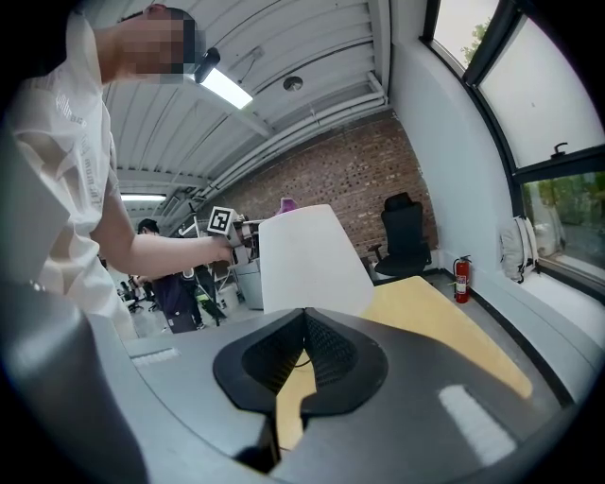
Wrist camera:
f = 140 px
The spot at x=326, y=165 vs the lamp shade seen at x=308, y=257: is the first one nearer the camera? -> No.
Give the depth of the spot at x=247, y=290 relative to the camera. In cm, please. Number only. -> 225.6
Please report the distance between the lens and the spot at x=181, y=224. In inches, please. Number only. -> 137.2
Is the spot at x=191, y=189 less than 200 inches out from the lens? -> Yes.
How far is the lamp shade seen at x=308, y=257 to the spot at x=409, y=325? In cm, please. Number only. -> 37.9
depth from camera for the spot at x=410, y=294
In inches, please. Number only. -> 17.7
